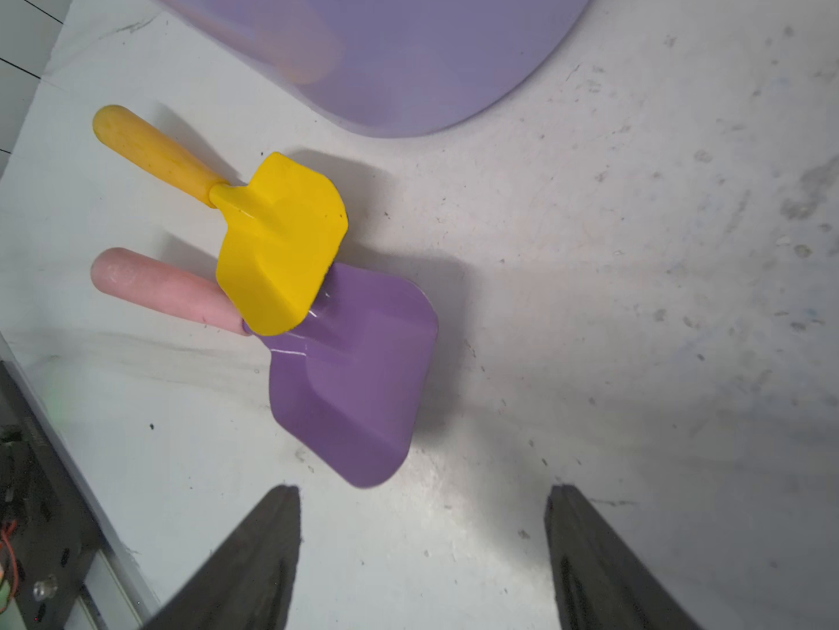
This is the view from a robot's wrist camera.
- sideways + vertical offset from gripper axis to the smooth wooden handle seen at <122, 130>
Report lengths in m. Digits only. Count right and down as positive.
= [-0.177, -0.063]
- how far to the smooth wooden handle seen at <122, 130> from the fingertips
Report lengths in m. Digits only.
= 0.258
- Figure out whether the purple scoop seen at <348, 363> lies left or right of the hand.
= left
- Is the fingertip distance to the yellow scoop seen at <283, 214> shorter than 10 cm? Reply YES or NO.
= NO.
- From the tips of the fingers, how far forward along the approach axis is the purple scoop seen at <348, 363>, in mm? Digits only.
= 70
